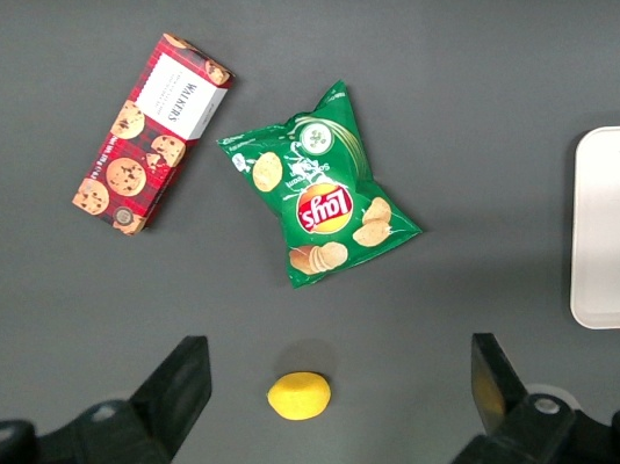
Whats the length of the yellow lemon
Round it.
3 inches
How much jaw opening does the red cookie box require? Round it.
3 inches
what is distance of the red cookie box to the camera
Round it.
19 inches
